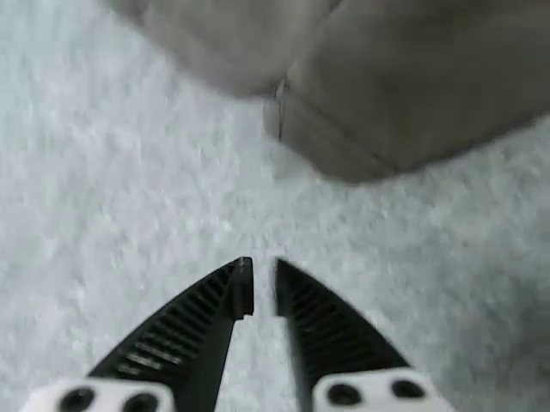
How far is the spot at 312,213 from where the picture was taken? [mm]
169 mm
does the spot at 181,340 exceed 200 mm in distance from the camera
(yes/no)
No
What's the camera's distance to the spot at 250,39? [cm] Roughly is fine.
17 cm
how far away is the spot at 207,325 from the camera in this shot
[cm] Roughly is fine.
10 cm
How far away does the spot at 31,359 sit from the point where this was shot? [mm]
220 mm
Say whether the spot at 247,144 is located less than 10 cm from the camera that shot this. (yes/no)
No
